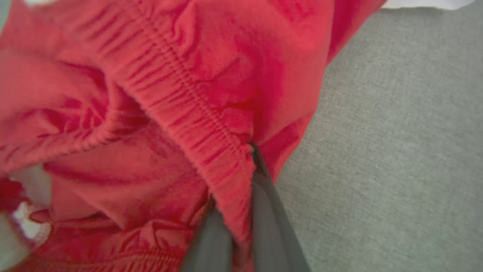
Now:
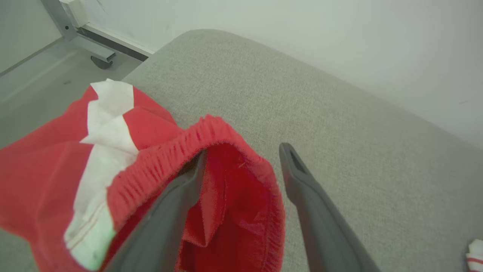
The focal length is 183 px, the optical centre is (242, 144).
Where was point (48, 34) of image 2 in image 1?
out of view
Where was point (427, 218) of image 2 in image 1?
out of view
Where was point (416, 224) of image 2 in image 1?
out of view
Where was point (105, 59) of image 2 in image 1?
out of view
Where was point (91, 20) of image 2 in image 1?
out of view
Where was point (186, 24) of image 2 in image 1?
out of view
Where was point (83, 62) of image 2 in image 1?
out of view
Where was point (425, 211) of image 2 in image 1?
out of view
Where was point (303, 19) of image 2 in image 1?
out of view
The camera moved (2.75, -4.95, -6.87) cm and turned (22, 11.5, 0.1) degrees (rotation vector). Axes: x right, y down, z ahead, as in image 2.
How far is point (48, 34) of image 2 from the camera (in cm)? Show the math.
Same point in image 1: out of view, so can't triangulate
Estimated depth ~ 56.6 cm
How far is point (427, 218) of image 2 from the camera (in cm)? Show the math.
Same point in image 1: out of view, so can't triangulate
Estimated depth ~ 21.6 cm
